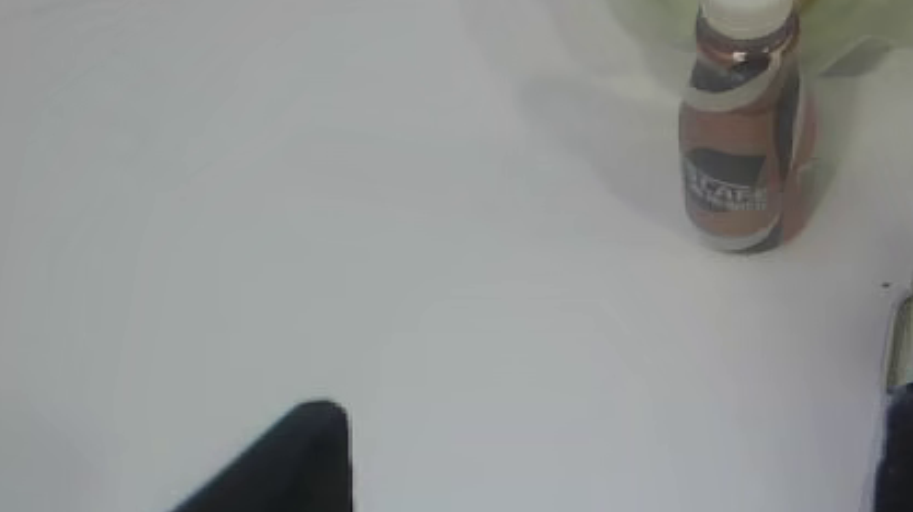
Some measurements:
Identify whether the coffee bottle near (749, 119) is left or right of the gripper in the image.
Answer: right
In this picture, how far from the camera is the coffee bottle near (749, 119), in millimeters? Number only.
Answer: 403
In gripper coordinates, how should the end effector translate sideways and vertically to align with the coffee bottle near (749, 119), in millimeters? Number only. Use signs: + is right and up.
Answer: 55, -46
